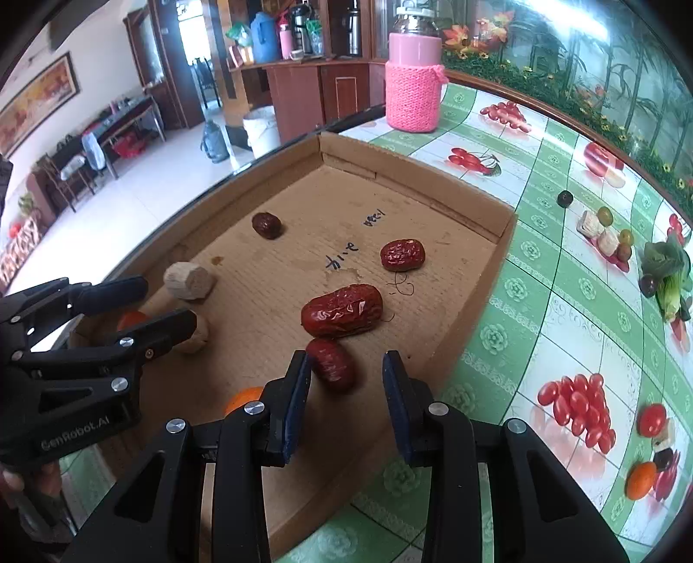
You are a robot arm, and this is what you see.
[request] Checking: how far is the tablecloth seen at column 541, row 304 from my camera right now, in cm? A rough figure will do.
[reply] Close to 16cm.
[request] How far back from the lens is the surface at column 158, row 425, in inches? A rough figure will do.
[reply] Estimated at 5in.
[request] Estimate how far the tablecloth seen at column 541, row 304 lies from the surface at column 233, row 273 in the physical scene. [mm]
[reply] approx 231mm
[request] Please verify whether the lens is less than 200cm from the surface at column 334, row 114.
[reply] yes
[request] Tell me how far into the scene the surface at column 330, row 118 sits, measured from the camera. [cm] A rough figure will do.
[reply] Its depth is about 119cm.
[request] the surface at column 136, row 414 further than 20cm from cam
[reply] no
